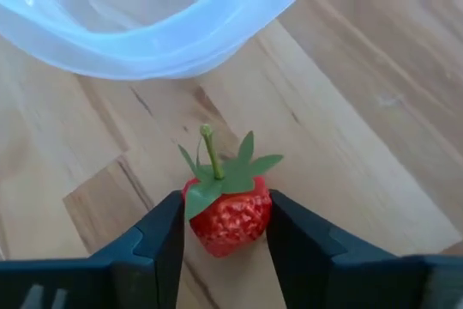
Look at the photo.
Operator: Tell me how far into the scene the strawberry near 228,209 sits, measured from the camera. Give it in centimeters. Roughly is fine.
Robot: It's roughly 9 cm from the lens.
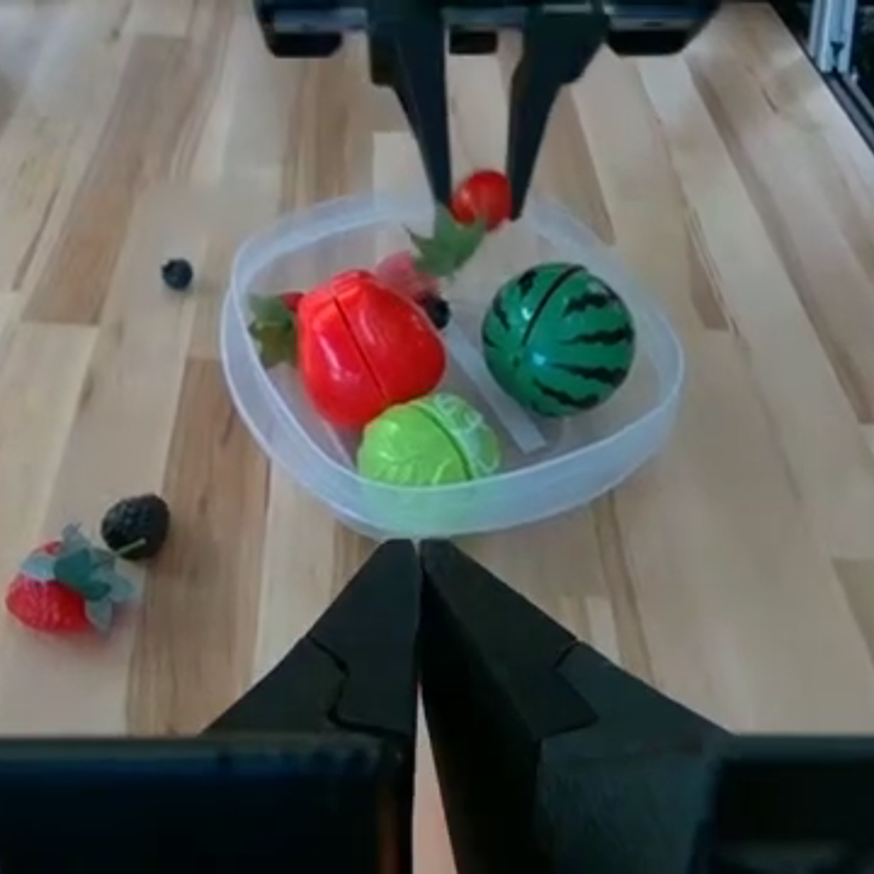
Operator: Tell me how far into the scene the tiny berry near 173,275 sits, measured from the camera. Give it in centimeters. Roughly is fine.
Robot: It's roughly 39 cm from the lens.
